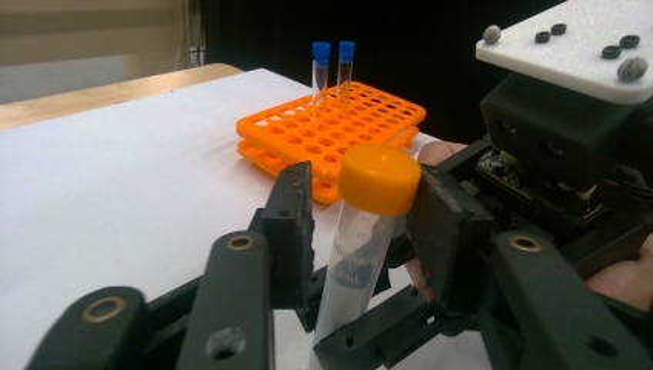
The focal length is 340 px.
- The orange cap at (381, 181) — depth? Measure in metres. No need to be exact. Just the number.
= 0.08
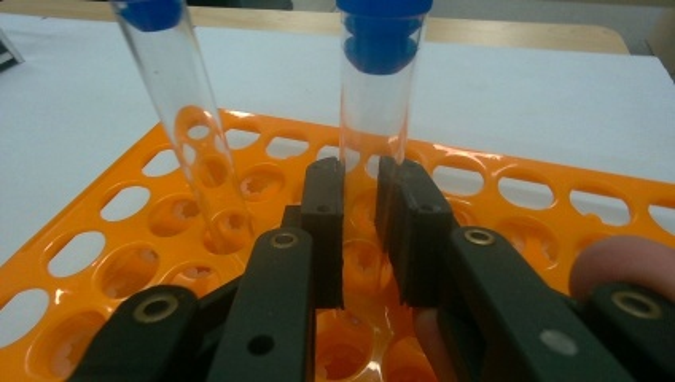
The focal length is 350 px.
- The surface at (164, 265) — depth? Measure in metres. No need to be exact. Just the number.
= 0.10
